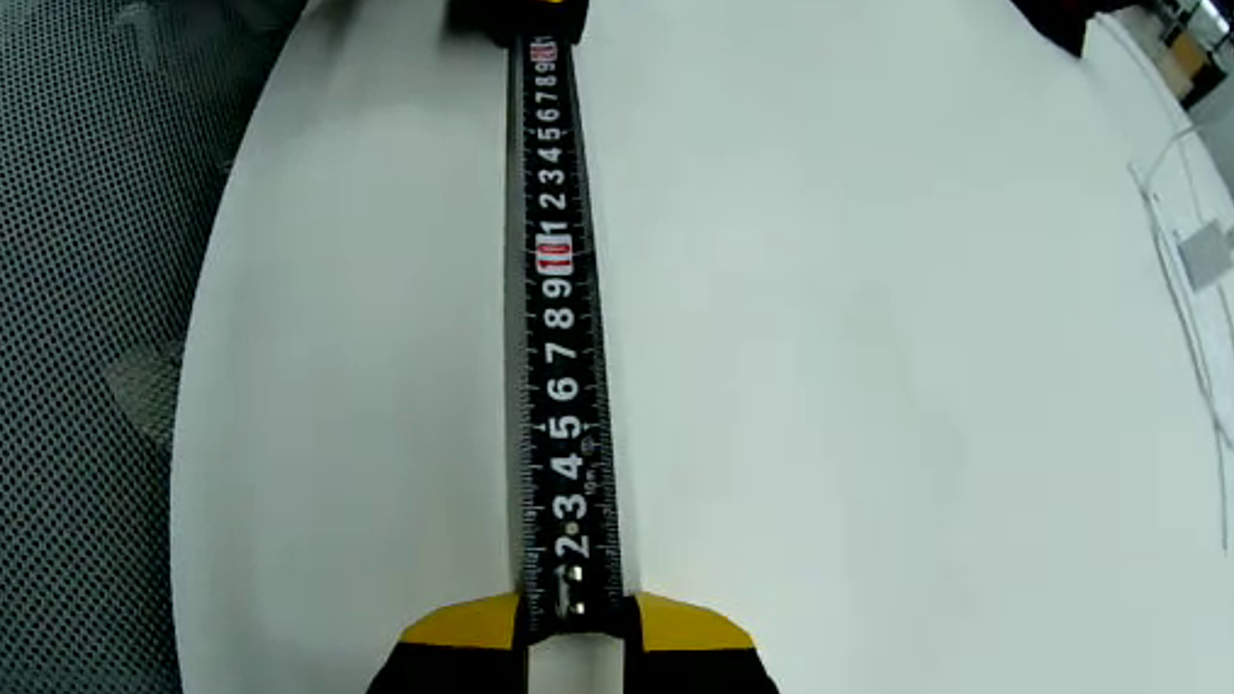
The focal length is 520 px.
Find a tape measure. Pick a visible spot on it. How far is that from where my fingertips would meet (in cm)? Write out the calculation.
Where the fingertips would meet: pixel (594, 576), depth ≈ 12.5 cm
Tape measure: pixel (568, 522), depth ≈ 11.3 cm
Forward = object depth - fingertip depth = 11.3 - 12.5 = -1.2 cm
Right of the fingertips ≈ -0.7 cm
Down from the fingertips ≈ -2.0 cm
Total distance = sqrt(forward^2 + right^2 + down^2) = sqrt((-1.2)^2 + (-0.7)^2 + (-2.0)^2) = 2.4 cm
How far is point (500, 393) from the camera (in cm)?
14.5
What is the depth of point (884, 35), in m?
0.213
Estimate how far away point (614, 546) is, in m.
0.112
